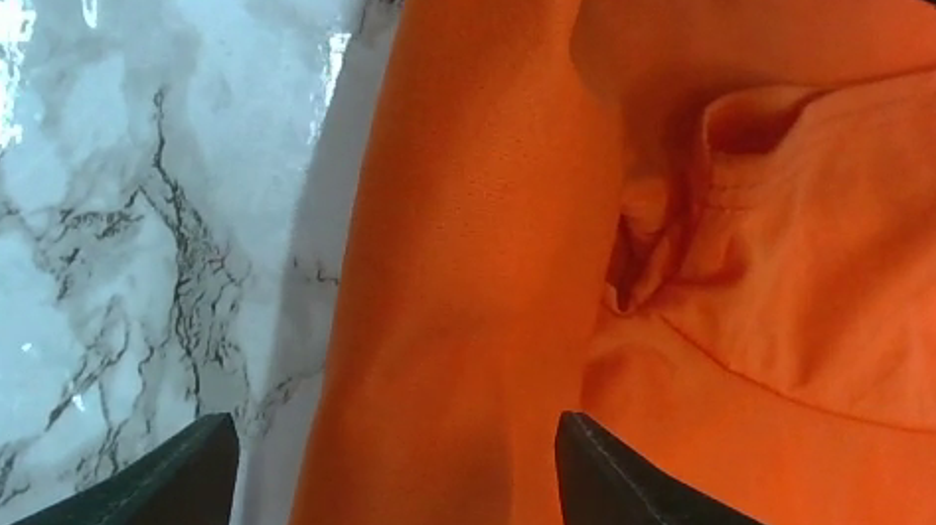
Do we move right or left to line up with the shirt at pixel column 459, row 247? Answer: Right.
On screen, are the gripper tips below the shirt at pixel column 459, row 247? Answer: Yes.
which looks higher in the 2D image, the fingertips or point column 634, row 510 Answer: The fingertips.
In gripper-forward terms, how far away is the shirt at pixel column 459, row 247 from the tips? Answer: 2.9 centimeters.
